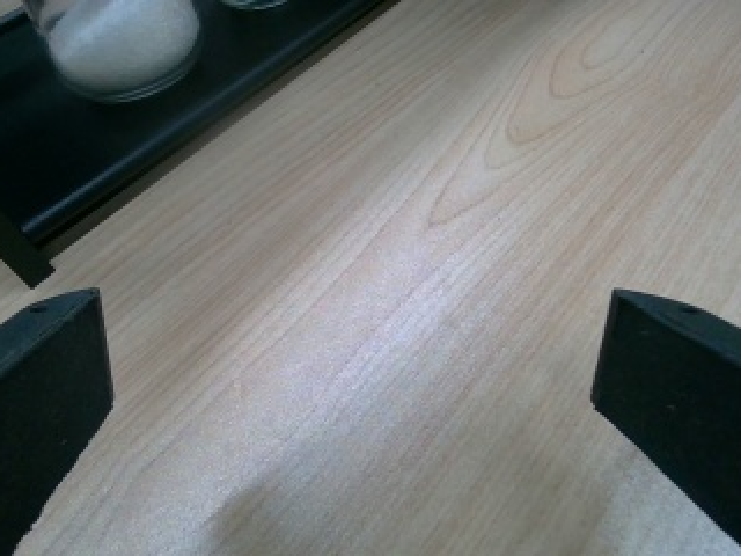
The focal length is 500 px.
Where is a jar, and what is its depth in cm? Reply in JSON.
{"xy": [123, 42], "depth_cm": 19.3}
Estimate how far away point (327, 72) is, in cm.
22.0
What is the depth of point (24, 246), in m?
0.16
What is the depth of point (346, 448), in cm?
11.6
